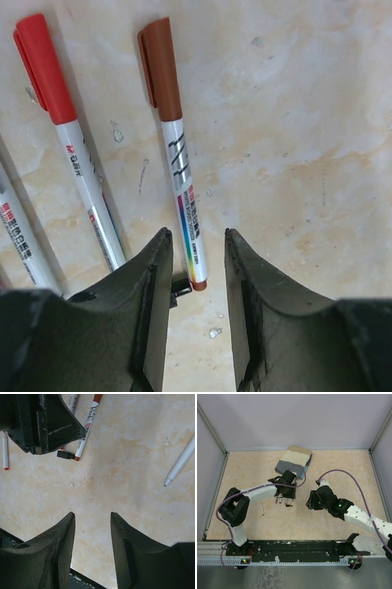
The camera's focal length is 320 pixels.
Operator: How far are the tips of the gripper jaws from the brown-capped white plastic pen at (177, 155), in m? Return JSON.
Robot: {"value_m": 0.040}
Operator: gripper has to go right for the red-capped white plastic pen at (67, 143)? Return JSON.
Robot: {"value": false}
Operator: Along the approach vector, what's the offset from the TCP to the red-capped white plastic pen at (67, 143), in m? Return JSON.
Robot: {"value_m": 0.026}
